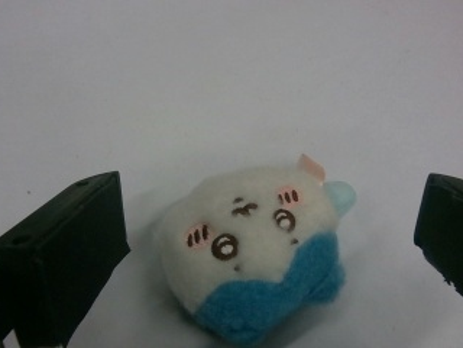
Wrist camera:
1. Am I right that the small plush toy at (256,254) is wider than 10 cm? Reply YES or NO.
NO.
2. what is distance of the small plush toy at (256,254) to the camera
That's 97 mm.
